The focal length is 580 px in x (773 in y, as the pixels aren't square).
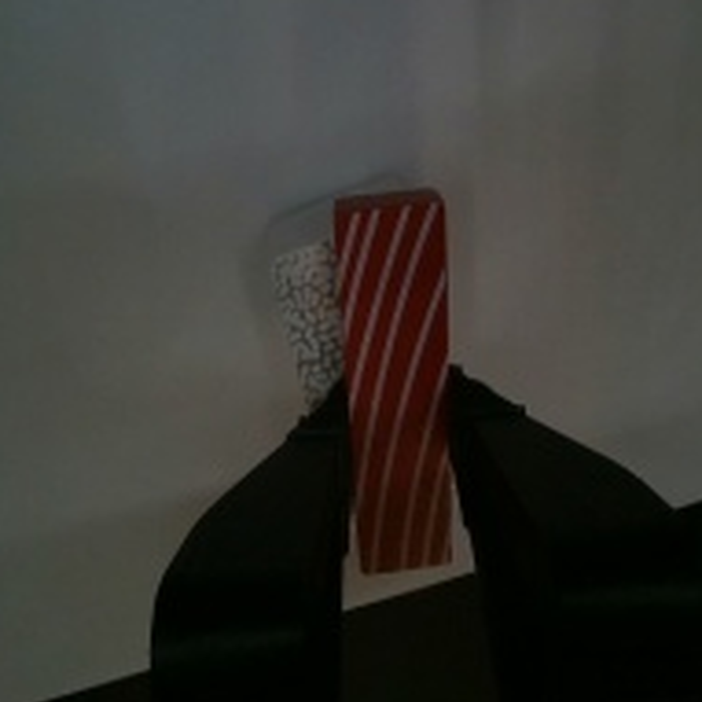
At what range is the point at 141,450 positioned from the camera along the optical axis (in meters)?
0.170

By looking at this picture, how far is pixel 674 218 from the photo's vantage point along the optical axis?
154 mm

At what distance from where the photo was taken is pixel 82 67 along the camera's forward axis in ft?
0.433

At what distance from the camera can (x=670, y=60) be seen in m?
0.138

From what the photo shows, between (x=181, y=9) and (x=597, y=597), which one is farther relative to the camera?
(x=181, y=9)

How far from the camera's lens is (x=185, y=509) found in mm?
179

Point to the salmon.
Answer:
(395, 362)

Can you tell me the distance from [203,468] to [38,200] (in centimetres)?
7.0

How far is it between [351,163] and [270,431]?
0.064 meters

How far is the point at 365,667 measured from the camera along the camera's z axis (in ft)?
0.688

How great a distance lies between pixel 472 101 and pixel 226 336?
7.9 centimetres

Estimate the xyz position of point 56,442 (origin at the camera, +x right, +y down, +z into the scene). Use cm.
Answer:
(-8.3, 1.9, 16.8)

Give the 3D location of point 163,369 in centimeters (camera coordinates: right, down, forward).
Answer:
(-5.1, 0.4, 16.1)

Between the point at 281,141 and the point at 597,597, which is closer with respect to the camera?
the point at 597,597

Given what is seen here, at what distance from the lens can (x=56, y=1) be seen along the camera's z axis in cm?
12.7

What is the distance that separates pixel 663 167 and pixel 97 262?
15.0 centimetres

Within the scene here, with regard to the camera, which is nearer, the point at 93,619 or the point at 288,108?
the point at 288,108

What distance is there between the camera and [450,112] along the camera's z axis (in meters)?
0.140
